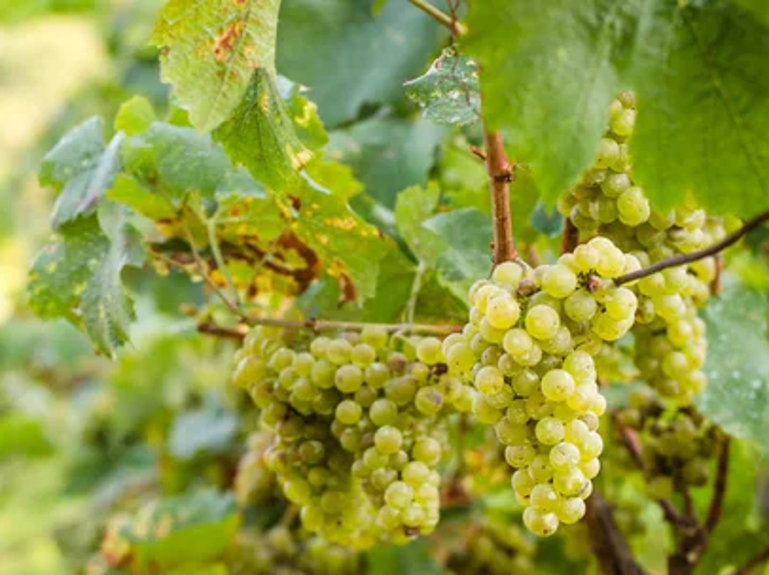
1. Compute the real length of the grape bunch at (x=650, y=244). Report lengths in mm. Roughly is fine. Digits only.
155
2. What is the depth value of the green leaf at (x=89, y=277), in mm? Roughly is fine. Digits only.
1001
